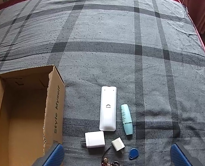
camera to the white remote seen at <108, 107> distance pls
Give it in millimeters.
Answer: 358 mm from the camera.
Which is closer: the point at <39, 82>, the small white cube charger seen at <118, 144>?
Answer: The small white cube charger seen at <118, 144> is the nearer one.
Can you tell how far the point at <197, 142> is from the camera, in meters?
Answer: That's 0.300 m.
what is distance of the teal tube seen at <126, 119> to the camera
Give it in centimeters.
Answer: Estimated at 33.7 cm.
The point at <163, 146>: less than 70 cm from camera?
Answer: Yep.
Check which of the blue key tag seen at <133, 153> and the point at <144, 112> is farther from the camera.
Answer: Farther: the point at <144, 112>
